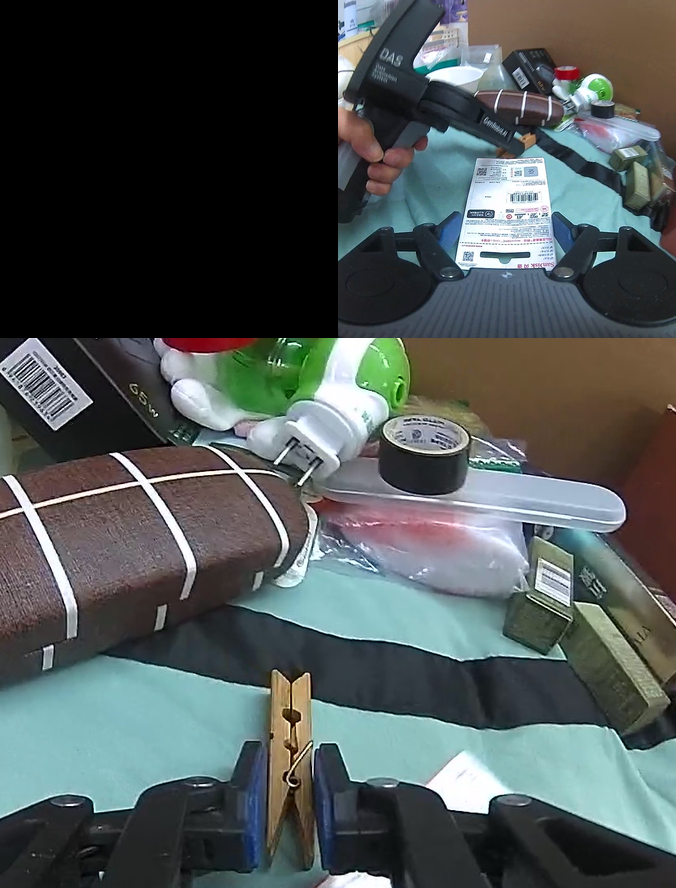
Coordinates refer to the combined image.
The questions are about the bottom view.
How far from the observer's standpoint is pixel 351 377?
0.753 ft

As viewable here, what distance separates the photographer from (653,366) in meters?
0.302

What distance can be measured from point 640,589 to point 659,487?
0.294 feet

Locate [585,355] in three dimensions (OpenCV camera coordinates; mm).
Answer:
(142, -143, 299)

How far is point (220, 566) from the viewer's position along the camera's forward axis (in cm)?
18.3

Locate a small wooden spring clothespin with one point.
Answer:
(290, 760)

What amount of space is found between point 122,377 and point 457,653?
167 mm

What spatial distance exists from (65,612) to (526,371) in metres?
0.272

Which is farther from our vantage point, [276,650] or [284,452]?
[284,452]

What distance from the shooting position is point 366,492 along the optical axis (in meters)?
0.248

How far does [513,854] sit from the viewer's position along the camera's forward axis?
3.22 inches

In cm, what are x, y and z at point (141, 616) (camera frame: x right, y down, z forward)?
(-5.8, 0.1, 17.3)

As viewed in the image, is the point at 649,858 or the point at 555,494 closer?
the point at 649,858

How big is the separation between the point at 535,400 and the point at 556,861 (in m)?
0.302

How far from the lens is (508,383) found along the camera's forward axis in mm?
312

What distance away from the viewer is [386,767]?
0.599 feet

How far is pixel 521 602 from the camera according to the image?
23.9 cm

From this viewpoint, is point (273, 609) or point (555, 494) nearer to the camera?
point (273, 609)
